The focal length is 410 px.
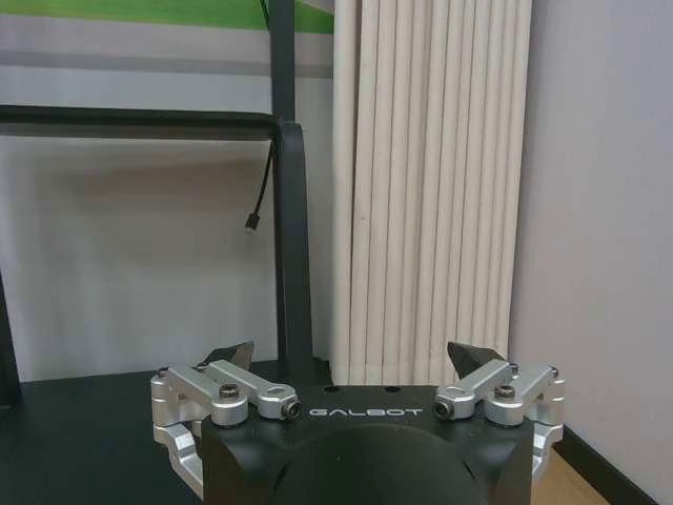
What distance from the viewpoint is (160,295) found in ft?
2.910

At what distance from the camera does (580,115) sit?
69.2 centimetres

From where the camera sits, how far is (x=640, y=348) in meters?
0.609

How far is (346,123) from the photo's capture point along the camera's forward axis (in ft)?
2.444

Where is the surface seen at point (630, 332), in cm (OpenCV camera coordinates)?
(45.9, 11.8, 62.6)

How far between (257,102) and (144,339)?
563 mm

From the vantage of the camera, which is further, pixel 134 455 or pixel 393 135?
pixel 393 135

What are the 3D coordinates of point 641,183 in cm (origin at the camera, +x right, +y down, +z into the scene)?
(45.4, -10.6, 59.5)

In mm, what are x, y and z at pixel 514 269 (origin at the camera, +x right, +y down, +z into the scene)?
(395, 30, 882)

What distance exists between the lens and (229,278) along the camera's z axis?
2.971ft

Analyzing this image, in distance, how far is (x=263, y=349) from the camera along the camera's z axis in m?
0.951

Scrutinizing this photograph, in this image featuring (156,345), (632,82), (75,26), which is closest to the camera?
(632,82)

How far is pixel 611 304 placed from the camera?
0.657 meters

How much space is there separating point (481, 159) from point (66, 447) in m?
0.869

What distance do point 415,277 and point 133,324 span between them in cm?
61.2

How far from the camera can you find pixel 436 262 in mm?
819

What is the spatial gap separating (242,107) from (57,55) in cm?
34.5

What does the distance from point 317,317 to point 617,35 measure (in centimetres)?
73.2

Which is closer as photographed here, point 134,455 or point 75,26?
point 134,455

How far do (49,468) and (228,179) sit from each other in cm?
57.5

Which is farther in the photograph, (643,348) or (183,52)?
(183,52)

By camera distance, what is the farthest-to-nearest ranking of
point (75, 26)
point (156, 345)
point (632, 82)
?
point (156, 345) > point (75, 26) > point (632, 82)

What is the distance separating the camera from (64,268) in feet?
2.761
